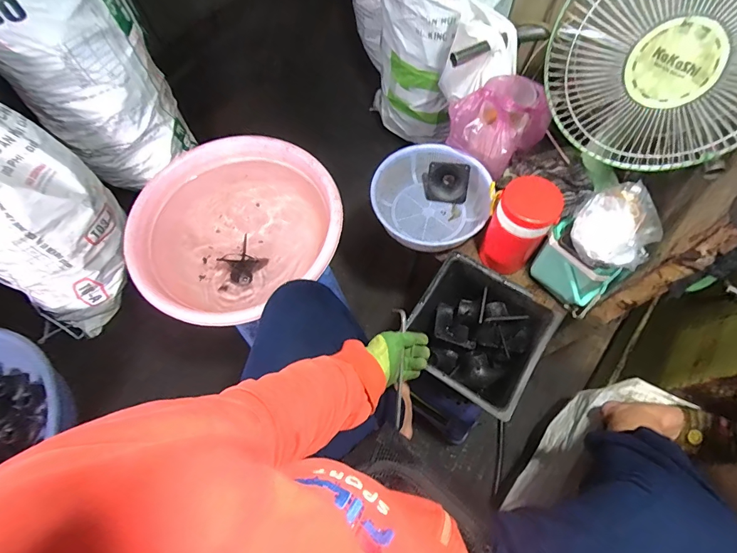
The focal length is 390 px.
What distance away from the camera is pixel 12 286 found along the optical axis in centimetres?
119.3

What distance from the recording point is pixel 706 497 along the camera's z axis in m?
0.407

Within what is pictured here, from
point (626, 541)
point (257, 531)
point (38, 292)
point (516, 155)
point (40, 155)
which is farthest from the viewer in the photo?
point (38, 292)

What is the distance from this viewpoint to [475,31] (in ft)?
2.943

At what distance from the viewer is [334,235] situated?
76.1 centimetres

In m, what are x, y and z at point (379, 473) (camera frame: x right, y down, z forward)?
(0.012, 0.207, 0.409)

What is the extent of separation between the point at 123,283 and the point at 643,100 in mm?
1486

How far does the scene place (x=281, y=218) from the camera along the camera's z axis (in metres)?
0.895

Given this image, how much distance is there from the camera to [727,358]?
682 mm

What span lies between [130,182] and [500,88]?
1.329 metres

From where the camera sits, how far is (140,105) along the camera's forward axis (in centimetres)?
131.2

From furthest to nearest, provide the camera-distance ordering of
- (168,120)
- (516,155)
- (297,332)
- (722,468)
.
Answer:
(168,120)
(516,155)
(722,468)
(297,332)

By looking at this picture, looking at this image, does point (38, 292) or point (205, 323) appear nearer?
point (205, 323)

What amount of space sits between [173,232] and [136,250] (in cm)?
8.5

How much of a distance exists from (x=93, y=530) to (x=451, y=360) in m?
0.760

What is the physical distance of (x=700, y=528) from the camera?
38.2 cm

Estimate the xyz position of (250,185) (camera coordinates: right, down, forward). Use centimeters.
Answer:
(-27.7, -21.5, 91.6)

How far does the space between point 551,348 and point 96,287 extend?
1.382m

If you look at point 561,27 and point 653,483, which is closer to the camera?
point 653,483

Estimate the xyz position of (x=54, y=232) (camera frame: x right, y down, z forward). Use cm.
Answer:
(-87.9, -12.4, 109.0)

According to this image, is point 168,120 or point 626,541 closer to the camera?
point 626,541

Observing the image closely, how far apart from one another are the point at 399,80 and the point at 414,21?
0.251 meters

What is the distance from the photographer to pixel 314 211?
2.876ft
